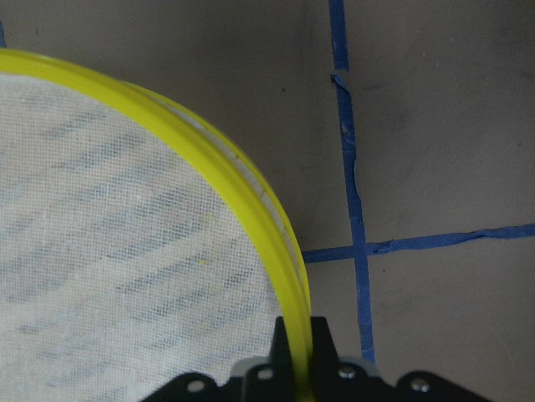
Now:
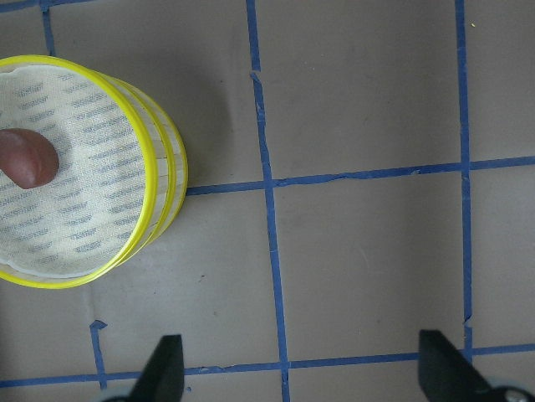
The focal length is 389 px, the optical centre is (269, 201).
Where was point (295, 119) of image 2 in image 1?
[405, 147]
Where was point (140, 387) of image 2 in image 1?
on the gripper
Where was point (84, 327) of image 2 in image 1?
out of view
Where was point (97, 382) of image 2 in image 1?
out of view
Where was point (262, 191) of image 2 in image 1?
[351, 261]
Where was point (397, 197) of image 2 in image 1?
out of view
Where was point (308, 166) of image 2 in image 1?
[424, 221]
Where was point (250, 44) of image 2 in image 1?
[331, 27]
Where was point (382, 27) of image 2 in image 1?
out of view
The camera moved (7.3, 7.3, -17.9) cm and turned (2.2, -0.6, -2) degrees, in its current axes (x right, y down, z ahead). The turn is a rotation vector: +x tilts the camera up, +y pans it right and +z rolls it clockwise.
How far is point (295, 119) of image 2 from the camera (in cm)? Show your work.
In image 1: (405, 147)
Lens distortion: small
Without the rotation = (405, 147) rotated by (-2.2, 0.6, 2) degrees = (411, 167)
Shift in x = 411 - 295 = 116 px
Pixels from centre = 411 - 269 = 142 px
Depth = (focal length × move right - pixels from centre × move ahead) / shift = (389 × 7.3 - 142 × (-17.9)) / 116 = (2839.7 - (-2541.8)) / 116 = 5381.5 / 116 = 46.4 cm
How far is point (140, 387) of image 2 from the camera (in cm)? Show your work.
In image 1: it moves with the camera, so can't triangulate
Depth by eye ≈ 11.2 cm
